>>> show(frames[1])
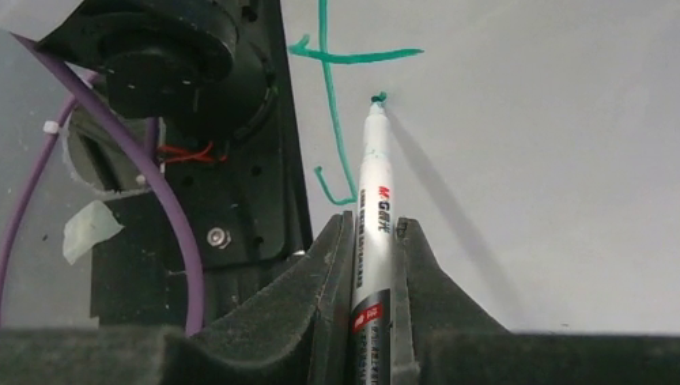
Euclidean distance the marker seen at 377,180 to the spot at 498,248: 79 mm
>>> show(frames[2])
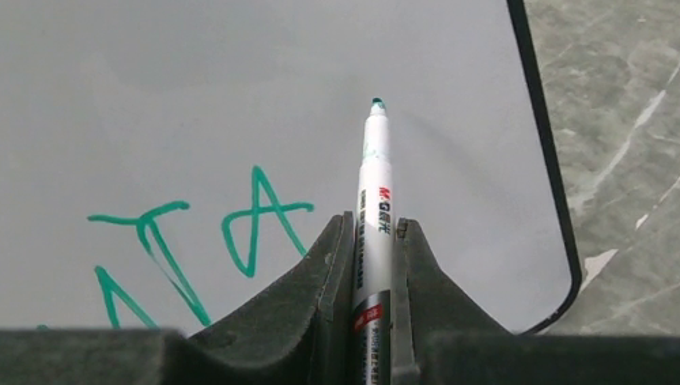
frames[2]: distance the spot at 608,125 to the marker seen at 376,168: 253 mm
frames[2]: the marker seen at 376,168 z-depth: 160 mm
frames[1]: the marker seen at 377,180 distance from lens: 154 mm
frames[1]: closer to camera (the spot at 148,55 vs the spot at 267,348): the spot at 267,348
